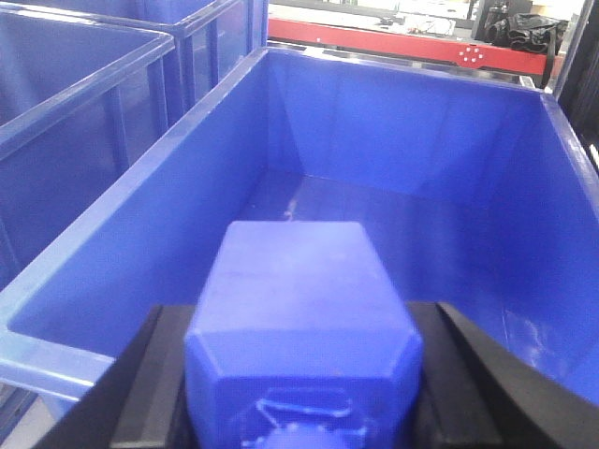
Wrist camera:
If I'm looking through this camera, how far away is the similar blue block at pixel (295, 291)?
A) 41 centimeters B) 19 centimeters C) 9 centimeters D) 89 centimeters
C) 9 centimeters

If I'm looking through this camera, how far away is the surface at (29, 224)?
A) 70 centimeters B) 15 centimeters C) 42 centimeters D) 25 centimeters
C) 42 centimeters

If I'm looking through this camera, how far away is the surface at (468, 373)?
A) 15 centimeters B) 8 centimeters
B) 8 centimeters

If I'm looking through this camera, how far away is the surface at (501, 326)?
A) 46 centimeters B) 113 centimeters C) 72 centimeters D) 178 centimeters
A) 46 centimeters

If I'm looking through this camera, how far away is the surface at (56, 212)?
A) 26 centimeters B) 45 centimeters
B) 45 centimeters

If I'm looking through this camera, how far away is the surface at (513, 218)?
A) 392 centimeters B) 100 centimeters C) 198 centimeters D) 51 centimeters
D) 51 centimeters

